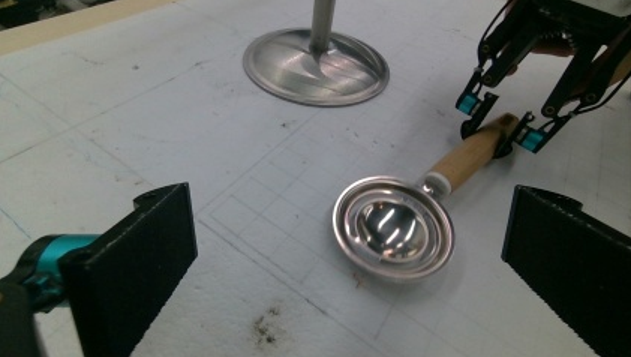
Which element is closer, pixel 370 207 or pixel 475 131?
pixel 370 207

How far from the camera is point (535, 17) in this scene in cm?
21.9

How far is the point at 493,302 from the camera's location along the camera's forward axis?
18.3 centimetres

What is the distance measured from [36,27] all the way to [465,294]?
0.447 meters

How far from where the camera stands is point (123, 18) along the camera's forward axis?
35.2 centimetres

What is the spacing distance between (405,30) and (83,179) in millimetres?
385

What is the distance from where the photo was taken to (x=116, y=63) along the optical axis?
0.970 ft

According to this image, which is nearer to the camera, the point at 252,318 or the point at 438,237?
the point at 252,318

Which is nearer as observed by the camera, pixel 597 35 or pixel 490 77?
pixel 597 35

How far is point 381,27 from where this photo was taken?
410 millimetres

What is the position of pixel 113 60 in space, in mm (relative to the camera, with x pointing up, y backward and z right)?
(109, -299, -187)

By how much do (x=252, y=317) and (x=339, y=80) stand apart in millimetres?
227

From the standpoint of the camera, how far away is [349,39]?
367 mm

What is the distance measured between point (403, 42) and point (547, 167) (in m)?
0.214

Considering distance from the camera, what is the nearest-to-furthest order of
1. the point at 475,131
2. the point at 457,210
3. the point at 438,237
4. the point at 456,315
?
1. the point at 456,315
2. the point at 438,237
3. the point at 457,210
4. the point at 475,131

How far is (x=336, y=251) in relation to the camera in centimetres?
19.4

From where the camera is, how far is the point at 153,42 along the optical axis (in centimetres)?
32.8

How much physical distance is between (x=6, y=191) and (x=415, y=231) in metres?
0.250

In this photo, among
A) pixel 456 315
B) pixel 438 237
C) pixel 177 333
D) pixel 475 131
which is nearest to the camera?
pixel 177 333

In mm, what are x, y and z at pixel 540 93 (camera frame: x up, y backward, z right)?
(92, -348, 243)

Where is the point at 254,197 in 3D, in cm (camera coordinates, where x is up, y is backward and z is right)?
(-1.2, -21.3, -4.0)

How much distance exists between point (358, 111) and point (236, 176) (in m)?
0.127

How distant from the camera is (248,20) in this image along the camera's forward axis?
383mm
